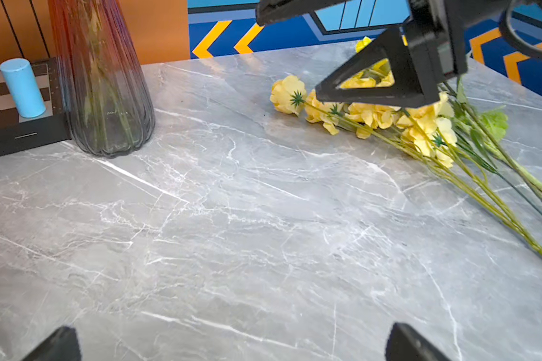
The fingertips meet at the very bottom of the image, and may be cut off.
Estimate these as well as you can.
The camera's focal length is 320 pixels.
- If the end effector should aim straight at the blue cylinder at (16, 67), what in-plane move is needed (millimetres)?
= 239 to the left and 13 up
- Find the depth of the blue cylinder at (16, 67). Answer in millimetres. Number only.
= 352
